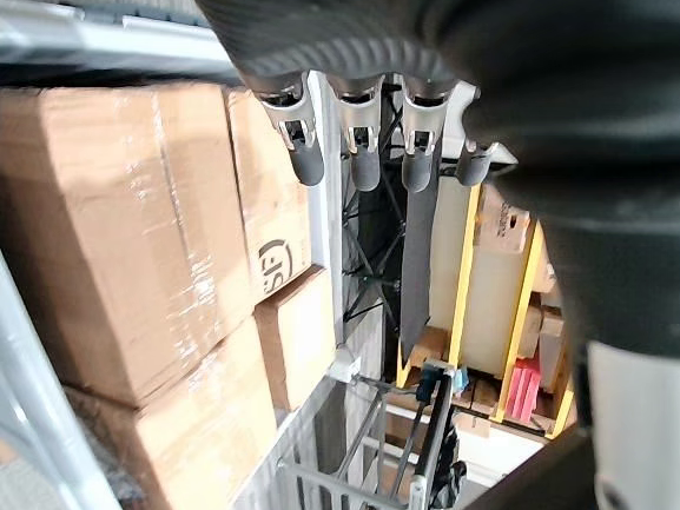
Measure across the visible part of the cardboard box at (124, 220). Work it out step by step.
True size ≈ 26.8 cm
Opposite edges: (120, 88), (131, 405)
Size in the image = √((131 - 120)² + (405 - 88)²) = 317 px
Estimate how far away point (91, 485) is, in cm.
32.4
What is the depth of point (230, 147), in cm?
37.0
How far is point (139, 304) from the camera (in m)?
0.301
